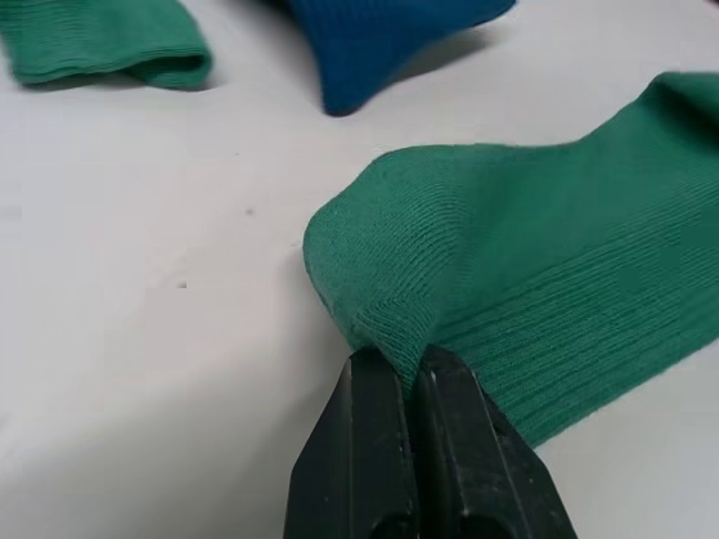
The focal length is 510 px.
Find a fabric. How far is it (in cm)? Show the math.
Position in the image: (149, 39)
Edge pixels: (5, 44), (205, 44)
Size in pixels = 205 - 5 = 200 px
Actual size ~ 5.6 cm
Depth = focal length * actual size / size in pixels = 510 * 5.6 / 200 = 14.3 cm
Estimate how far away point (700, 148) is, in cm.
17.1
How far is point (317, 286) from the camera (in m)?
0.110
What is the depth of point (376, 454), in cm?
6.2
